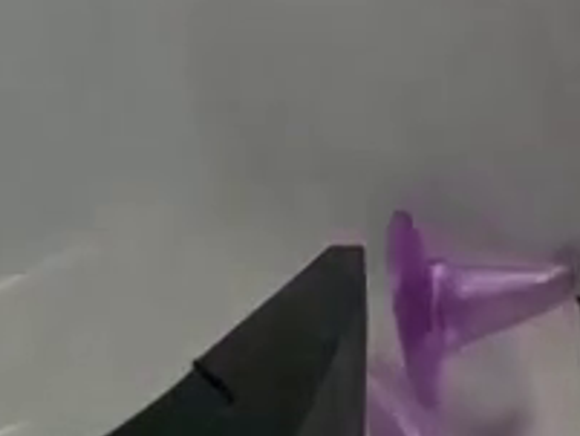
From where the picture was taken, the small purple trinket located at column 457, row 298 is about 4.4 inches away.
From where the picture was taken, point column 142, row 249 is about 4.9 inches away.
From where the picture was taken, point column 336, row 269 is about 4.0 inches away.
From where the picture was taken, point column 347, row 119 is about 4.3 inches away.
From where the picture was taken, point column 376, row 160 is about 4.4 inches away.
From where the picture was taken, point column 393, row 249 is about 4.5 inches away.
